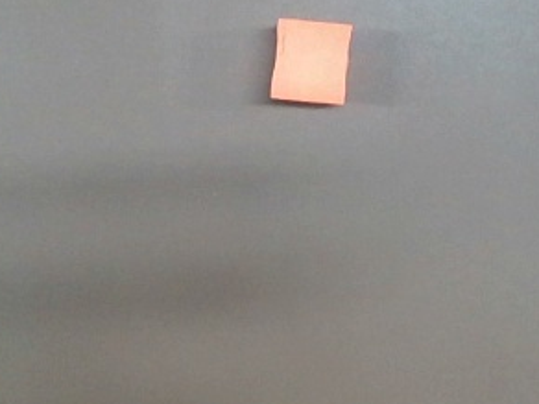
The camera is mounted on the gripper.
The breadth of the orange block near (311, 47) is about 5.6 cm.
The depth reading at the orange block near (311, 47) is 57.1 cm.
